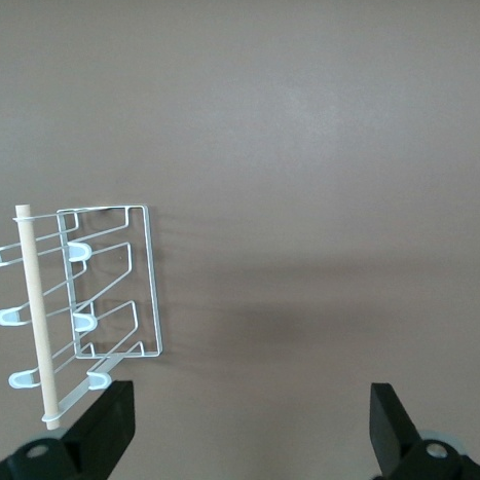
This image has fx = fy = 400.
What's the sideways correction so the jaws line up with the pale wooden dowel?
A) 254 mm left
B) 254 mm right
A

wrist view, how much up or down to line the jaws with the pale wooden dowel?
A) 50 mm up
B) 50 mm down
A

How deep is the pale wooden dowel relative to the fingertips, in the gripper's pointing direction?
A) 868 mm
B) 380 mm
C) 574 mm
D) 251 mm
D

